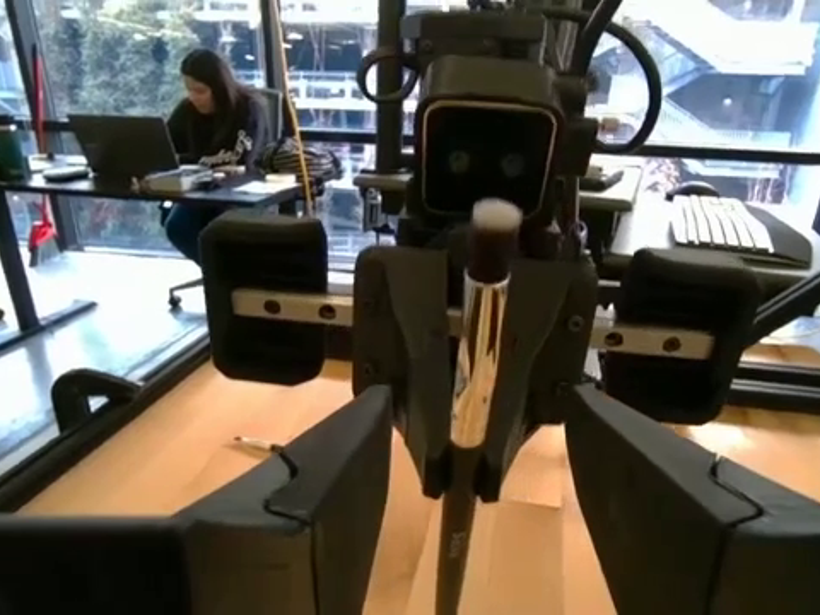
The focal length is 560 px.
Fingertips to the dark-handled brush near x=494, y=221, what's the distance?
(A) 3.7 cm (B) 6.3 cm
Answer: A
